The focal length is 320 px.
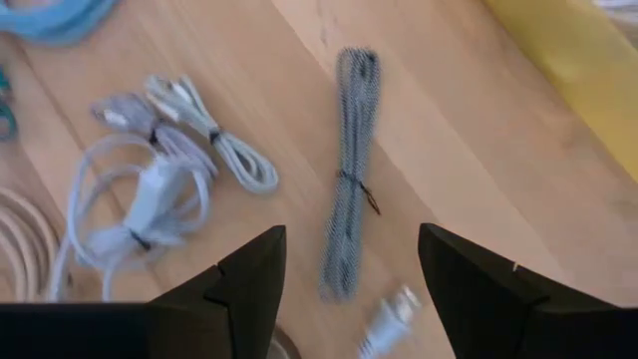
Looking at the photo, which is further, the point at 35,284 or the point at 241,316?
the point at 35,284

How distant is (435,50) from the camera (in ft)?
0.722

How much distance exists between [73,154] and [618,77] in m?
0.366

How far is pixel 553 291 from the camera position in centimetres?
6.1

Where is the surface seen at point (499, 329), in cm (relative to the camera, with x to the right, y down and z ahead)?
(3.7, 3.0, 6.5)

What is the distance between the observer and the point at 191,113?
225 millimetres

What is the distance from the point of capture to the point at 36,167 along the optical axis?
26.2cm

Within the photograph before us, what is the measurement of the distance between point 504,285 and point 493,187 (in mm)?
168

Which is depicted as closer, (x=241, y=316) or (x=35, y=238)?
(x=241, y=316)

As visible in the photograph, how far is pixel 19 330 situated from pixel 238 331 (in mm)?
35

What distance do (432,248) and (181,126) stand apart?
207 millimetres

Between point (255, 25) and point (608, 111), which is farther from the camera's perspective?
point (255, 25)

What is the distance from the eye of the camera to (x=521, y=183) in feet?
0.689

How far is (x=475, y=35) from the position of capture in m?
0.216

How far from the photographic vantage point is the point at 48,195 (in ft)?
0.852

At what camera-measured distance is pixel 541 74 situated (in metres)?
0.210

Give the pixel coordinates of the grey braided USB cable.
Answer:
(351,171)

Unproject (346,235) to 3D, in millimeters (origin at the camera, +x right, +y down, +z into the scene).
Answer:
(17, 36, 212)
